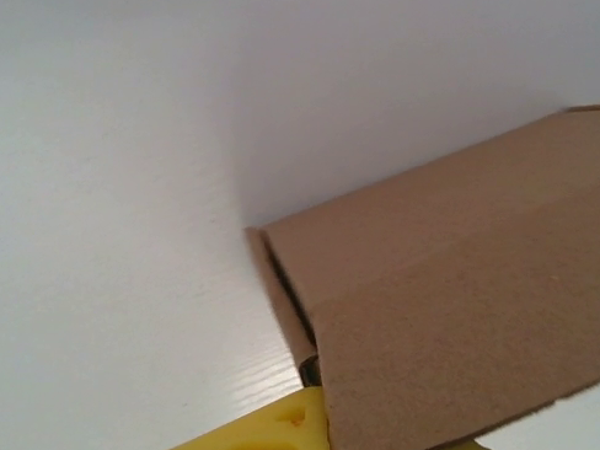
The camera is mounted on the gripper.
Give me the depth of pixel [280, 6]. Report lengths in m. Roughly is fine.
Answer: About 0.18 m
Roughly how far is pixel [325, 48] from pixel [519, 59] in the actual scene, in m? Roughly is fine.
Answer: About 0.08 m
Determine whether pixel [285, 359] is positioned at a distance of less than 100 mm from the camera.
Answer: No
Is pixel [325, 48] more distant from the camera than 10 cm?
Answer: Yes
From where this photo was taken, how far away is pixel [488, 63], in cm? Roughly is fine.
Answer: About 19 cm
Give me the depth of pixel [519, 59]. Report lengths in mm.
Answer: About 196 mm
